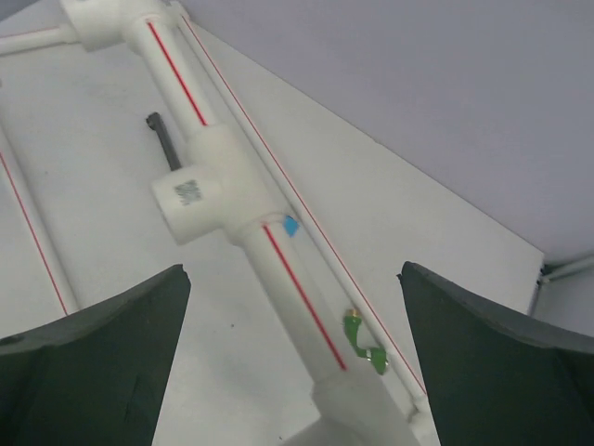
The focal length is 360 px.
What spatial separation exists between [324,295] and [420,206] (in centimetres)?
27.0

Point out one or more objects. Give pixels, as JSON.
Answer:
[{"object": "blue faucet", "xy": [290, 225]}]

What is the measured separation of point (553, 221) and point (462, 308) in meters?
0.696

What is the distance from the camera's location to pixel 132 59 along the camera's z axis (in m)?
0.693

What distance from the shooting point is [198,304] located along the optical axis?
0.543 meters

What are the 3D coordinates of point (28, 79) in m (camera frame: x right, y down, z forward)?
(-0.475, -0.261, 0.631)

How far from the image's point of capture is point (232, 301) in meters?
0.555

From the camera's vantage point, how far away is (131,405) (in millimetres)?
98

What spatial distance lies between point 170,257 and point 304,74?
0.435m

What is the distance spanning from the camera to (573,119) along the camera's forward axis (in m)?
0.508

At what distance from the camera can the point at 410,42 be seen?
55.1 cm

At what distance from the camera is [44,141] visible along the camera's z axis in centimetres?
59.3

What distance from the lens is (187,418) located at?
0.481 m

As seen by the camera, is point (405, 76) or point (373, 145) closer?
point (405, 76)

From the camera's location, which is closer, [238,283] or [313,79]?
[238,283]

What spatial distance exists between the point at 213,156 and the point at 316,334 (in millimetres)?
101

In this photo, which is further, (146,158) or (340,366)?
(146,158)

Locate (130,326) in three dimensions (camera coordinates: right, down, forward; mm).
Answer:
(-45, 26, 97)
